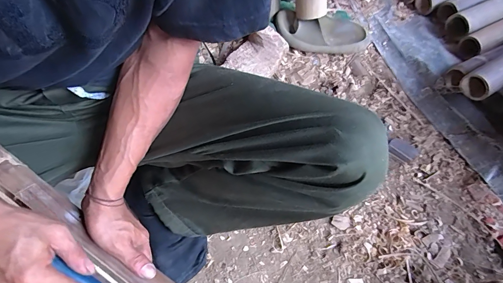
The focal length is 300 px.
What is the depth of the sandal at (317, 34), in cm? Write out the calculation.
Edge pixels: (275, 27), (370, 40)
Real size ≈ 24.7 cm
Size in pixels = √((370 - 275)² + (40 - 27)²) = 96 px
Depth = focal length · real size / size in pixels = 300 · 24.7 / 96 = 77.2 cm
